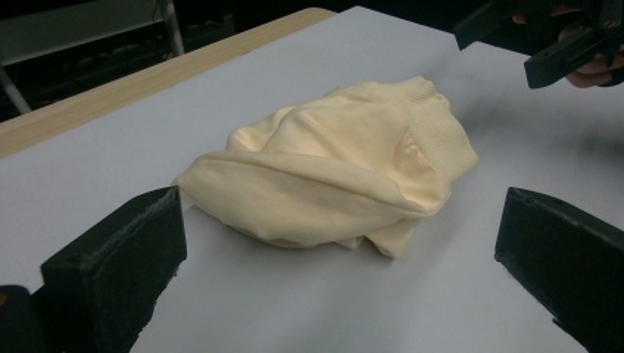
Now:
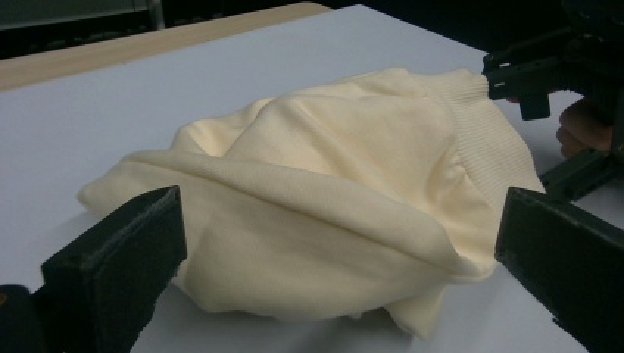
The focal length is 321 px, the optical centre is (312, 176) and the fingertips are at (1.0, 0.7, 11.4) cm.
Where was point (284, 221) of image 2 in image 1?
[301, 185]
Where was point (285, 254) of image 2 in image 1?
[304, 203]
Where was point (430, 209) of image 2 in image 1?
[396, 175]
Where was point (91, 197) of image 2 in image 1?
[184, 184]
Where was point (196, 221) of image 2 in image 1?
[251, 189]
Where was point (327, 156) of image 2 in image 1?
[325, 146]
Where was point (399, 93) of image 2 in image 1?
[371, 100]
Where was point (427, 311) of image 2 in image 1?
[398, 240]
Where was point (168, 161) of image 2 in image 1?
[230, 156]
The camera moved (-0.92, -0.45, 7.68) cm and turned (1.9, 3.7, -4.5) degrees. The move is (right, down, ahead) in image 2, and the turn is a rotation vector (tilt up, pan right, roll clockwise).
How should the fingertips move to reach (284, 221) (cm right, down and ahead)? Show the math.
In image 1: (301, 185)
Lens distortion: small
Corrected for the turn = (301, 185) rotated by (-1.9, -3.7, 4.5) degrees = (279, 194)
Disparity in y = 194 - 221 = -27 px
Pixels from centre = 194 - 176 = 18 px
Depth = (focal length · move down - pixels from centre · move ahead) / disparity = (321 · (-0.45) - 18 · 7.68) / (-27) = (-144.45 - 138.24) / (-27) = -282.69 / (-27) = 10.5 cm
Right of the camera = (x - centre x) · depth / focal length = (284 - 312) · 10.5 / 321 = -0.9 cm
Down from the camera = (y - centre y) · depth / focal length = (221 - 176) · 10.5 / 321 = 1.5 cm
Offset = (right, down, depth) - fingertips = (-0.9, 1.5, 10.5) - (1.0, 0.7, 11.4) = (-1.9, 0.8, -0.9) cm
If I closed now, would that point be between the fingertips? yes
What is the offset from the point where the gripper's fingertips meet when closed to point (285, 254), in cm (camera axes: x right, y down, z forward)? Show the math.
In image 1: (304, 203)
Lens distortion: small
Corrected for the turn = (304, 203) rotated by (-1.9, -3.7, 4.5) degrees = (281, 212)
Disparity in y = 212 - 254 = -42 px
Pixels from centre = 212 - 176 = 36 px
Depth = (focal length · move down - pixels from centre · move ahead) / disparity = (321 · (-0.45) - 36 · 7.68) / (-42) = (-144.45 - 276.48) / (-42) = -420.93 / (-42) = 10.0 cm
Right of the camera = (x - centre x) · depth / focal length = (285 - 312) · 10.0 / 321 = -0.8 cm
Down from the camera = (y - centre y) · depth / focal length = (254 - 176) · 10.0 / 321 = 2.4 cm
Offset = (right, down, depth) - fingertips = (-0.8, 2.4, 10.0) - (1.0, 0.7, 11.4) = (-1.8, 1.7, -1.4) cm
If I closed now, would that point be between the fingertips? maybe
